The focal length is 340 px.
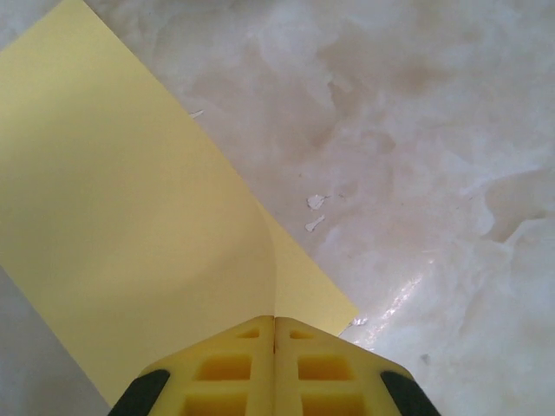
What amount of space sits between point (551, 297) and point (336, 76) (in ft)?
0.48

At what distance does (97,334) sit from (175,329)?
0.106 ft

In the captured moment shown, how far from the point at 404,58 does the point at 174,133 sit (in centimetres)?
12.3

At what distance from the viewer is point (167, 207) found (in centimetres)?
15.3

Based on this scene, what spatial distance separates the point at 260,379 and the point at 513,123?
0.607 feet

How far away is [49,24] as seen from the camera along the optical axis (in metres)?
0.16

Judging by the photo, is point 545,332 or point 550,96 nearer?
point 545,332

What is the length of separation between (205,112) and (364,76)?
0.08 meters

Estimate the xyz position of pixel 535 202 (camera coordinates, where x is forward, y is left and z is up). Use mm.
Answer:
(167, -131, 4)

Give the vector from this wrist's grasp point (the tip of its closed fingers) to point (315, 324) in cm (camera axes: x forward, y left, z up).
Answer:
(5.5, -1.8, -1.6)

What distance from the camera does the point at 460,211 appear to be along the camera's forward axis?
0.16 meters

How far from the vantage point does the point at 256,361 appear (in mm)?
69

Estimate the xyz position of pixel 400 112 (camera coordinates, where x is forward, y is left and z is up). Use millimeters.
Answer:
(170, -64, 49)

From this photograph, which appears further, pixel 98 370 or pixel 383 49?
pixel 383 49

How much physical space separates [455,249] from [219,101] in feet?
0.43

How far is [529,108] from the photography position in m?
0.18

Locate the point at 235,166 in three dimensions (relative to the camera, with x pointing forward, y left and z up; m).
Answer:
(0.158, 0.017, 0.020)

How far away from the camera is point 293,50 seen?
17.1 centimetres

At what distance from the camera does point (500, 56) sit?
180mm

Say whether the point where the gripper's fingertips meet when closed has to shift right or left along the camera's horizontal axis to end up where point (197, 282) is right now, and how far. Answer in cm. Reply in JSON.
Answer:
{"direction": "left", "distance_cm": 3.3}

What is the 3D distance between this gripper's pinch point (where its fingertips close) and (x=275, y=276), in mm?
58

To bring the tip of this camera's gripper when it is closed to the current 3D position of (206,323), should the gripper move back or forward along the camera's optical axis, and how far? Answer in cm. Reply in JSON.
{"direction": "forward", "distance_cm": 5.2}

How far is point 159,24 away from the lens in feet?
0.55

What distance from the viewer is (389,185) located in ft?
0.53
